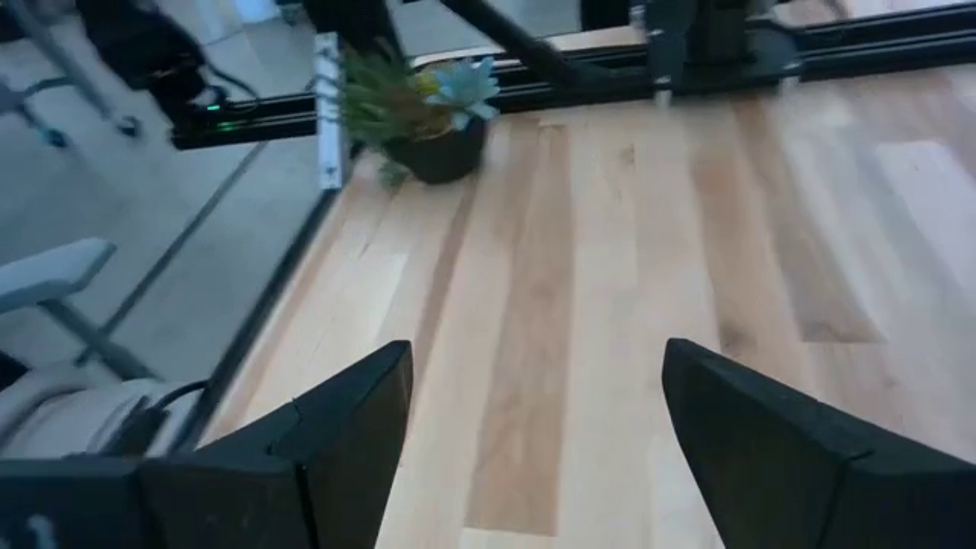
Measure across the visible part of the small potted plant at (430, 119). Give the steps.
Actual size ≈ 12.2 cm
Edges: (338, 114), (486, 123)
Apparent size = √((486 − 338)² + (123 − 114)²) = 148 px
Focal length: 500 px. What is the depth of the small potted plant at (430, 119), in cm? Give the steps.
Distance from the camera = focal length × actual size ÷ apparent size = 500 × 12.2 ÷ 148 = 41.2 cm
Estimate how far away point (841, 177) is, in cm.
35.8
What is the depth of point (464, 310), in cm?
34.7
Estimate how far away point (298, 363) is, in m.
0.344
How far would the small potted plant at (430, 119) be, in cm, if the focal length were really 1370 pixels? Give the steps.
Distance from the camera = focal length × actual size ÷ apparent size = 1370 × 12.2 ÷ 148 = 112.9 cm
